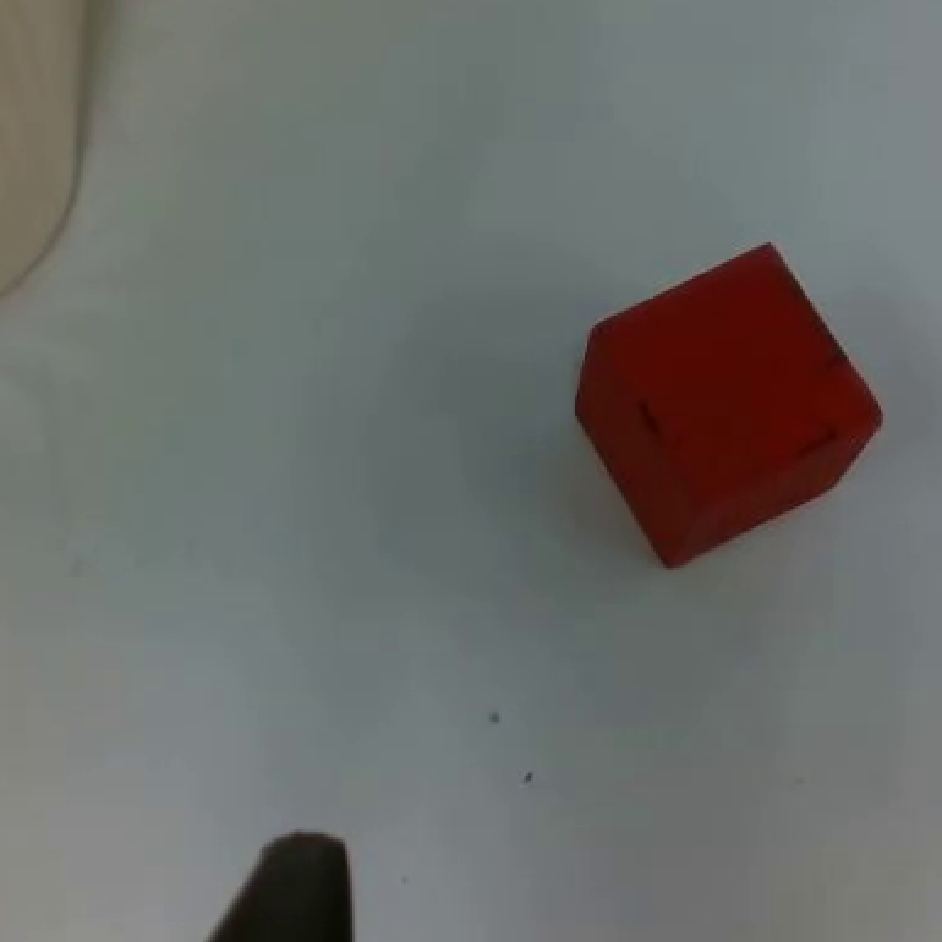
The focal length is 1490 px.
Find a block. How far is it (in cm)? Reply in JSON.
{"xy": [727, 404], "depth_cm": 33.7}
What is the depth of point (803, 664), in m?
0.373
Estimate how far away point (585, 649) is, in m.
0.374
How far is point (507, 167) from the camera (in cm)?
41.8
